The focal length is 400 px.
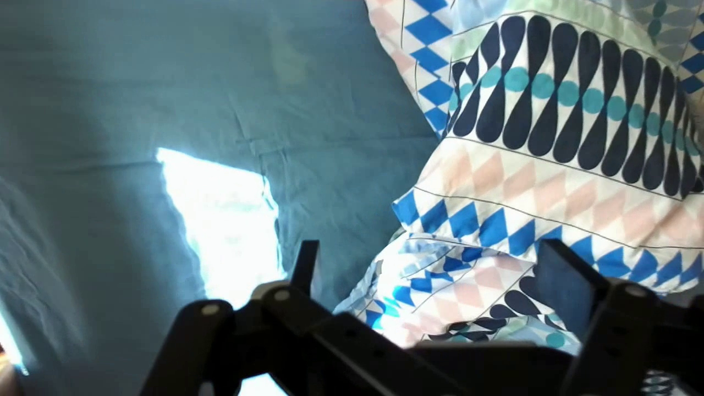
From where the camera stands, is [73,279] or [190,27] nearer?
[190,27]

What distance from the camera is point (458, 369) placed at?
88mm

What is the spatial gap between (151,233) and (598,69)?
0.47 meters

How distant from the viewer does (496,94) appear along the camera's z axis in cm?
27.9

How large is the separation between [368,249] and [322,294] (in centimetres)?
9.1

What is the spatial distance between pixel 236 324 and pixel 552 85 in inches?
10.24

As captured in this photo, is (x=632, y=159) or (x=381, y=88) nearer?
(x=632, y=159)

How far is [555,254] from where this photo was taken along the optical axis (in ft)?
0.47

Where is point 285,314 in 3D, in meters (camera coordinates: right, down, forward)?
(-0.018, 0.030, 0.106)

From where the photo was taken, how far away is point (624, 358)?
8.2cm

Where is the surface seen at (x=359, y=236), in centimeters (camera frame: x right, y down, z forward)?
(0.7, 4.6, 51.5)

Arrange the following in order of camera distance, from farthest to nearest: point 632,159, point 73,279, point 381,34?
1. point 73,279
2. point 381,34
3. point 632,159

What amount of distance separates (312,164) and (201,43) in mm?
168

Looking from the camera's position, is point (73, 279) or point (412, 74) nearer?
point (412, 74)

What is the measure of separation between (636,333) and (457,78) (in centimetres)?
27.4

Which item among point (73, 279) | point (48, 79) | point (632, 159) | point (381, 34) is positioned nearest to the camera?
point (632, 159)

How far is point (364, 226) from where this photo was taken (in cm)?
51.0

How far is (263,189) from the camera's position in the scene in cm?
47.1

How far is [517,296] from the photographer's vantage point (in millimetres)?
376

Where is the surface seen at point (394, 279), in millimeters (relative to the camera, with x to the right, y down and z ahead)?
(43, 84, 432)

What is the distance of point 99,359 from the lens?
532mm

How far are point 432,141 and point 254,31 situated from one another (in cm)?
22.7

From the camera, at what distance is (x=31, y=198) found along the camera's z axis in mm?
437
